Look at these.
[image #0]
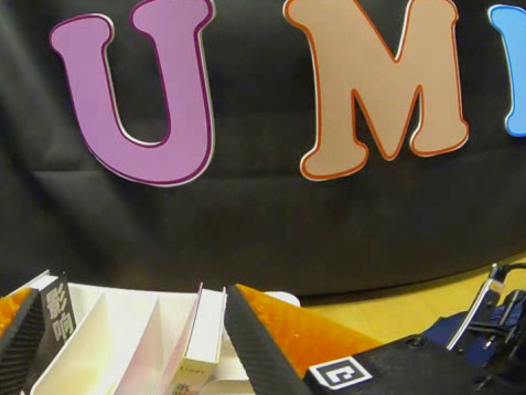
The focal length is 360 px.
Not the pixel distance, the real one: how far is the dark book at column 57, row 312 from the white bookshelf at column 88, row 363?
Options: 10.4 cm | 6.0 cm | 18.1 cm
10.4 cm
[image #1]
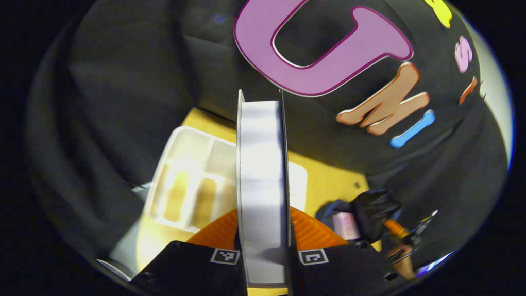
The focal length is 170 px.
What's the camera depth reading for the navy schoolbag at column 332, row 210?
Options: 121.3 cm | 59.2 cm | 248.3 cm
59.2 cm
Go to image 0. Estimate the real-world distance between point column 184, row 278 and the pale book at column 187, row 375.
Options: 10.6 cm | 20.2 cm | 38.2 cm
38.2 cm
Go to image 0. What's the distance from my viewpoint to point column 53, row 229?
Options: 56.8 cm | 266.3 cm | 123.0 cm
56.8 cm
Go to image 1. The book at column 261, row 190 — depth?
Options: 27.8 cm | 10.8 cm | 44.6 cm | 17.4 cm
10.8 cm
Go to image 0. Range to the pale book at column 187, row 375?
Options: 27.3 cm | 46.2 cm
27.3 cm
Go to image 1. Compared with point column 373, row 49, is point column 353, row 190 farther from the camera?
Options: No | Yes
Yes
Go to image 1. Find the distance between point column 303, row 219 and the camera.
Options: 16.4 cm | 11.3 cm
11.3 cm
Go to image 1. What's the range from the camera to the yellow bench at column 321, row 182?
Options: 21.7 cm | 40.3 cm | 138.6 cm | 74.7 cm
74.7 cm
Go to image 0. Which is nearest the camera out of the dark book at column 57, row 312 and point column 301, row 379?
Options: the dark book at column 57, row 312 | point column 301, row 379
point column 301, row 379
